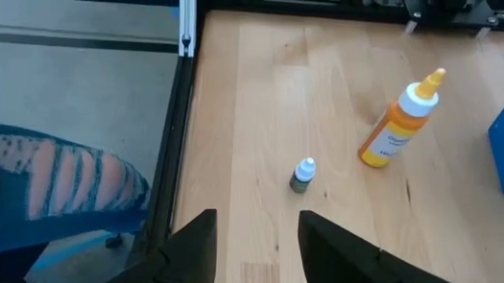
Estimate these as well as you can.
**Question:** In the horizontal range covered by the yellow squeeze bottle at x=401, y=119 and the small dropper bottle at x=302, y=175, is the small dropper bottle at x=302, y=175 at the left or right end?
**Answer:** left

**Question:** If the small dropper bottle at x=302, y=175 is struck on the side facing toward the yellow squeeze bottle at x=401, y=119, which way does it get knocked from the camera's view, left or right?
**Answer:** left

